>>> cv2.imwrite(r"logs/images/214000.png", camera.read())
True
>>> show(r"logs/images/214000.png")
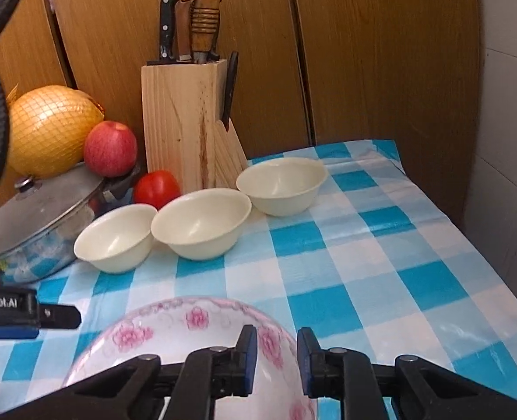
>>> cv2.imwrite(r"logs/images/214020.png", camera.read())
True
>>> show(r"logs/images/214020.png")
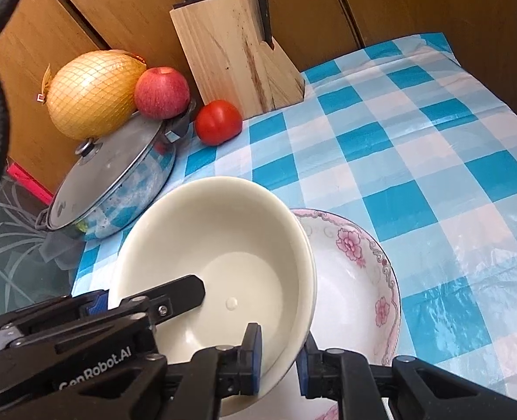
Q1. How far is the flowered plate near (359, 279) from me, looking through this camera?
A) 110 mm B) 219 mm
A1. B) 219 mm

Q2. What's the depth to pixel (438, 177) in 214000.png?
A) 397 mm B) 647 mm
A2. B) 647 mm

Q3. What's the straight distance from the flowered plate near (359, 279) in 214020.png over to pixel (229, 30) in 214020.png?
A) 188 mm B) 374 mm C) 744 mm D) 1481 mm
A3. B) 374 mm

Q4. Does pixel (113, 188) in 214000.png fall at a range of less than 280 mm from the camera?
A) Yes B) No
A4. B) No

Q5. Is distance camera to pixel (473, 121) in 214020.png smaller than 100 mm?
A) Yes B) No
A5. B) No

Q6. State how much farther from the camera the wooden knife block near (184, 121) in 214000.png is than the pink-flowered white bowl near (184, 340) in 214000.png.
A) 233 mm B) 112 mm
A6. A) 233 mm

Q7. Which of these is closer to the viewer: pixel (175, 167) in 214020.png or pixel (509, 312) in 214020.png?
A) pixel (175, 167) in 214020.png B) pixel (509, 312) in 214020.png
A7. B) pixel (509, 312) in 214020.png

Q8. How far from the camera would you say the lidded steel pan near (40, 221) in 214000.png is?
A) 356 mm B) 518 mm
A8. A) 356 mm

